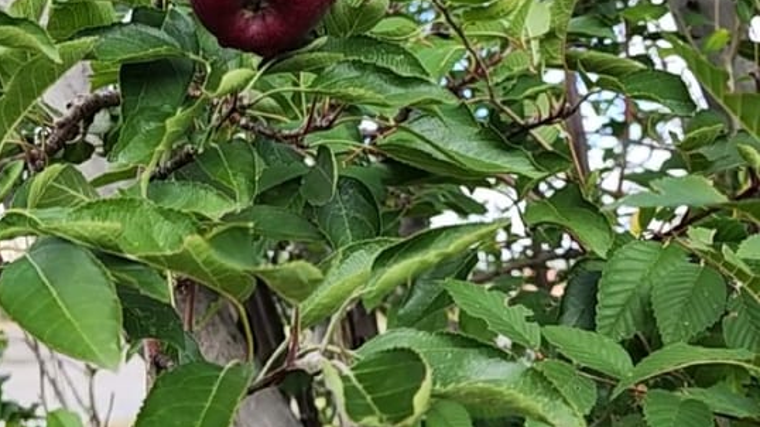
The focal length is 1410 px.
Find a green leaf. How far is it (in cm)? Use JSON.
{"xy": [485, 379], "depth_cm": 49.1}
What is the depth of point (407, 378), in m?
0.457
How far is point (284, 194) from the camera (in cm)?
65.0
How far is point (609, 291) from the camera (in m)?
0.654
